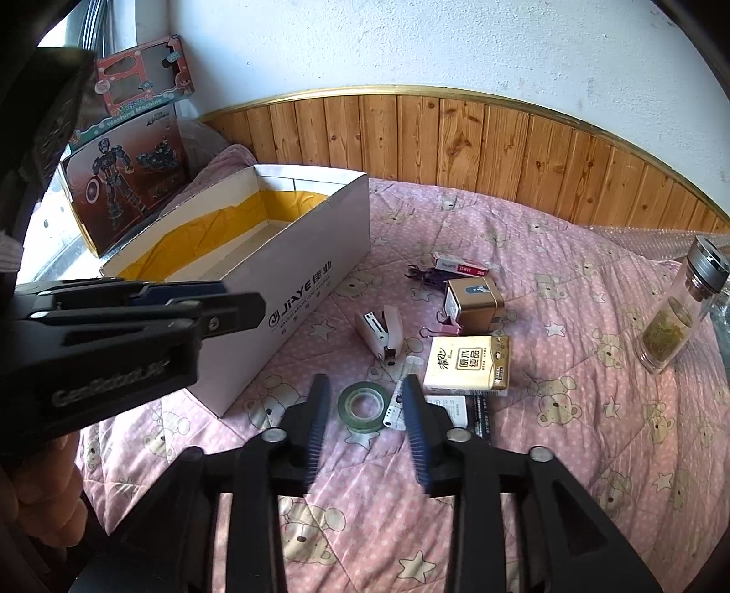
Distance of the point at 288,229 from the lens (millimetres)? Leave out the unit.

236

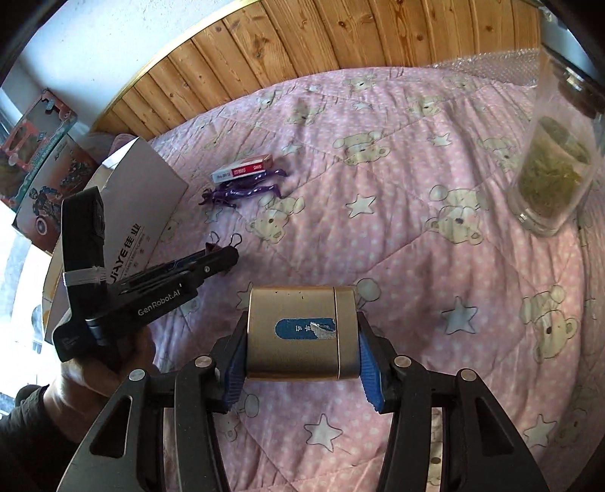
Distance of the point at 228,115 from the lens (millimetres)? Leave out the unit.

414

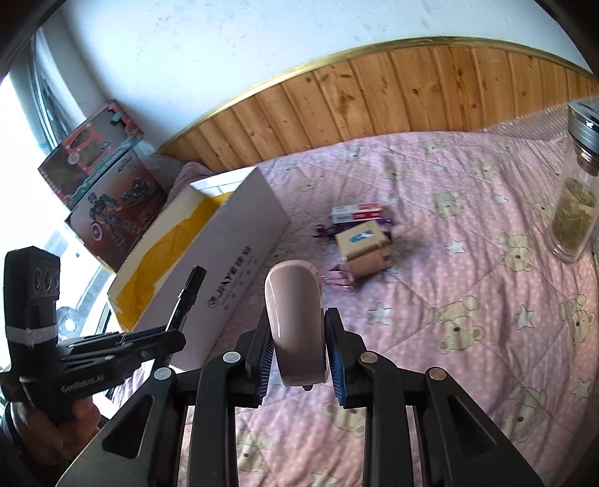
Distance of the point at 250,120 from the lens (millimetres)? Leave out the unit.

580

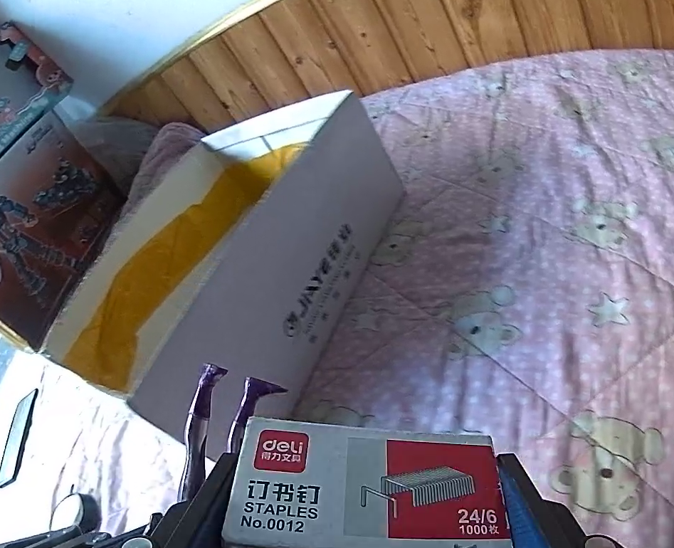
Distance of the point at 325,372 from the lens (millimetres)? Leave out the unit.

319

